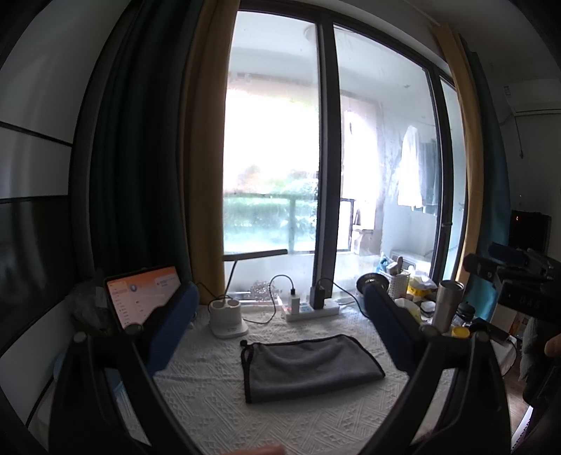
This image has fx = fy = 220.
distance from camera to the tablet @ (144, 298): 46.0 cm.
lens-to-grey towel @ (312, 368) distance: 39.9 cm.
pixel (390, 158)-pixel (338, 113) closer to camera: Pixel (338, 113).
